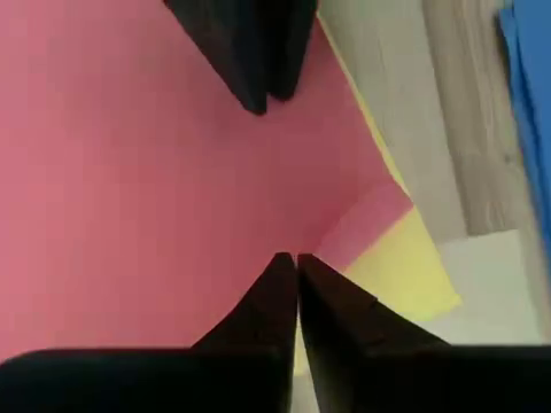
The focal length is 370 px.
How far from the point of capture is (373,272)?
151 millimetres

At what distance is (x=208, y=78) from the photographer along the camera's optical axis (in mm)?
155

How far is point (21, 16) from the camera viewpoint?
6.29 inches

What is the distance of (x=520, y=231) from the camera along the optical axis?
150 millimetres

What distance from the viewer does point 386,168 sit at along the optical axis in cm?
15.2

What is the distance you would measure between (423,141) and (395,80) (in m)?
0.027

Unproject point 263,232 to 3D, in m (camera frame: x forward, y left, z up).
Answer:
(0.152, 0.005, -0.011)

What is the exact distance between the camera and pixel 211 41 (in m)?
0.120

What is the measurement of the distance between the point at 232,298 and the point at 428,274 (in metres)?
0.080

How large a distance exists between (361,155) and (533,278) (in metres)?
0.084

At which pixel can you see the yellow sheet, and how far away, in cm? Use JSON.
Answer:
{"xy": [403, 270], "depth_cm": 15.1}

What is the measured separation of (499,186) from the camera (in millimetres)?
151

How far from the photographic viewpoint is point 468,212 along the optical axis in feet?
0.495

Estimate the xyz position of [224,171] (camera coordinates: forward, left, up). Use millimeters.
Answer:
(154, 21, 14)

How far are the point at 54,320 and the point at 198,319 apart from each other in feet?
0.205
